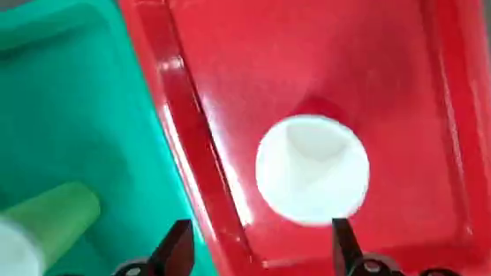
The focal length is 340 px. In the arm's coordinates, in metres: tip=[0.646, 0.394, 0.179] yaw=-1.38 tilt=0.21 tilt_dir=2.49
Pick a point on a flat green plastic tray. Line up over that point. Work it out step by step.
Flat green plastic tray: at (54, 117)
Spot straight below the gripper: (291, 157)
Offset right in the picture ≈ -0.264 m
Offset up in the picture ≈ -0.005 m (measured in the arm's xy plane; from this camera angle, the point appears above the landing spot)
Picture right, in the arm's axes = (cos(yaw), sin(yaw)) = (cos(-1.38), sin(-1.38)) = (0.190, -0.982)
Picture up, in the arm's axes = (-sin(yaw), cos(yaw)) = (0.982, 0.190)
Move = offset right × picture right + offset up × picture up = -0.264 × (0.190, -0.982) + (-0.005) × (0.982, 0.190) = (-0.055, 0.258) m
Target = tip + move = (0.646, 0.394) + (-0.055, 0.258) = (0.591, 0.652) m
Length of the move = √((-0.055)² + 0.258²) = 0.264 m
Lined up before moving (within 0.02 m)? 0.264 ≥ 0.02, so no
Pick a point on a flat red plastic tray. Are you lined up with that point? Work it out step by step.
Flat red plastic tray: at (310, 11)
Spot straight below the gripper: (291, 157)
Offset right in the picture ≈ 0.005 m
Offset up in the picture ≈ 0.099 m
Picture right, in the arm's axes = (cos(yaw), sin(yaw)) = (cos(-1.38), sin(-1.38)) = (0.190, -0.982)
Picture up, in the arm's axes = (-sin(yaw), cos(yaw)) = (0.982, 0.190)
Move = offset right × picture right + offset up × picture up = 0.005 × (0.190, -0.982) + 0.099 × (0.982, 0.190) = (0.098, 0.014) m
Target = tip + move = (0.646, 0.394) + (0.098, 0.014) = (0.744, 0.408) m
Length of the move = √(0.098² + 0.014²) = 0.099 m
Lined up (within 0.02 m)? 0.099 ≥ 0.02, so no
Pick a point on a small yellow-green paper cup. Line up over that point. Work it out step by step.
Small yellow-green paper cup: at (65, 222)
Spot straight below the gripper: (291, 157)
Offset right in the picture ≈ -0.218 m
Offset up in the picture ≈ -0.090 m
Picture right, in the arm's axes = (cos(yaw), sin(yaw)) = (cos(-1.38), sin(-1.38)) = (0.190, -0.982)
Picture up, in the arm's axes = (-sin(yaw), cos(yaw)) = (0.982, 0.190)
Move = offset right × picture right + offset up × picture up = -0.218 × (0.190, -0.982) + (-0.090) × (0.982, 0.190) = (-0.130, 0.197) m
Target = tip + move = (0.646, 0.394) + (-0.130, 0.197) = (0.516, 0.591) m
Length of the move = √((-0.130)² + 0.197²) = 0.236 m
Lined up before moving (within 0.02 m)? 0.236 ≥ 0.02, so no
